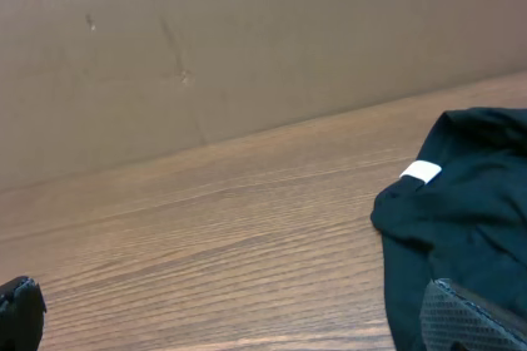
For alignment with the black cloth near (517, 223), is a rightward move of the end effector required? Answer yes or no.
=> Yes
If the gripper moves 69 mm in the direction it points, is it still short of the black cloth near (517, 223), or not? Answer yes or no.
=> Yes
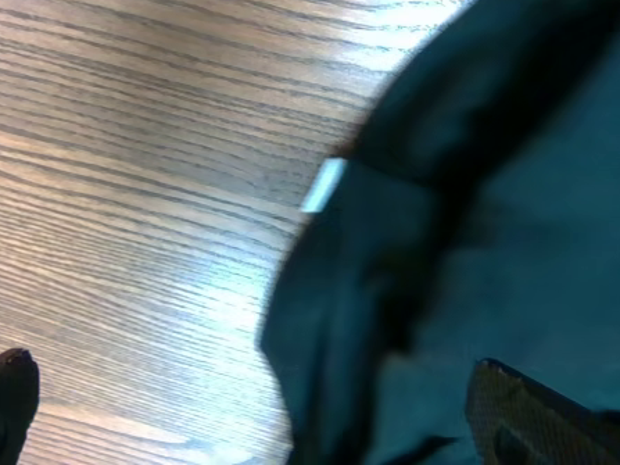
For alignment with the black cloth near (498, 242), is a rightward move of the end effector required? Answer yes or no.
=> Yes
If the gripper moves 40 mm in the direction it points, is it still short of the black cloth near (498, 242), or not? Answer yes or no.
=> Yes
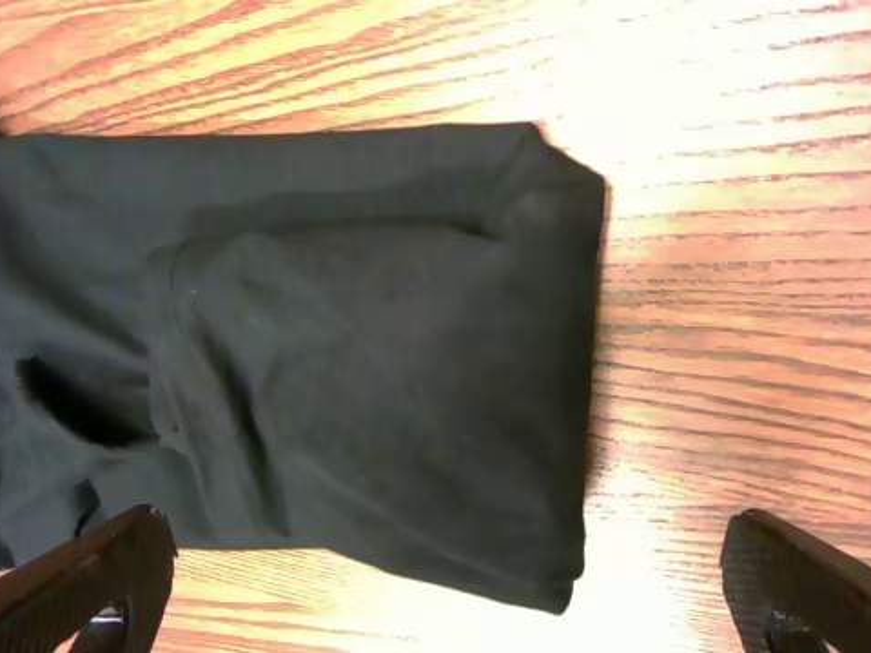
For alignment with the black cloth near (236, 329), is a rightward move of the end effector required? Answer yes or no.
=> No
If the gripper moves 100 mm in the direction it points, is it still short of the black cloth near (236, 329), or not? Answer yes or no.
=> Yes
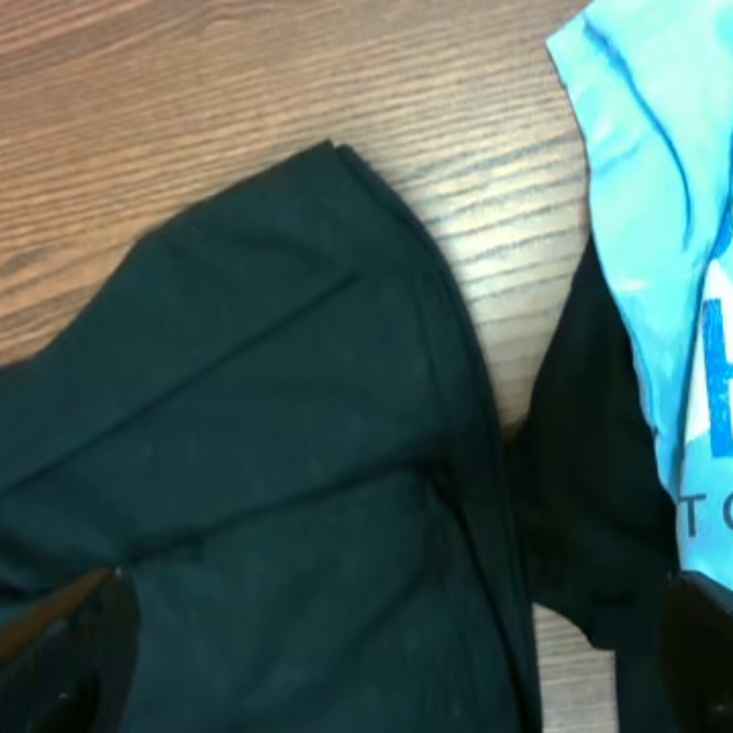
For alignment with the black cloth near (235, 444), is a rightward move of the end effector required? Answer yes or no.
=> No
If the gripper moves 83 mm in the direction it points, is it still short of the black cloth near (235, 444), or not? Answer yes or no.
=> Yes
